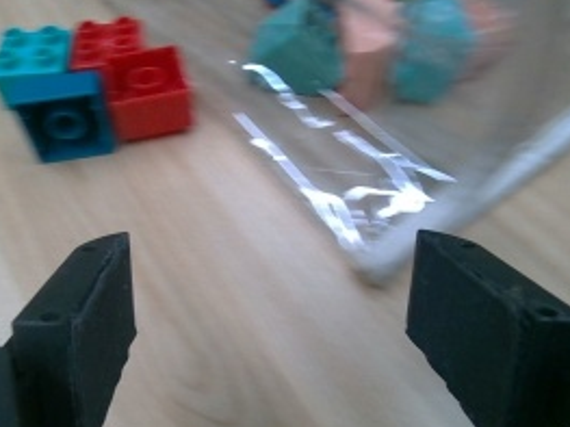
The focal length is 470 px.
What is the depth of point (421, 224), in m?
0.150
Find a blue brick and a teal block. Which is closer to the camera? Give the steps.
Blue brick: at (57, 100), depth ≈ 17.0 cm
Teal block: at (31, 55), depth ≈ 19.9 cm
Depths: 17.0 < 19.9
Closer: blue brick
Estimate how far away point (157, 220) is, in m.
0.175
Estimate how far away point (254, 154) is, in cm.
19.3
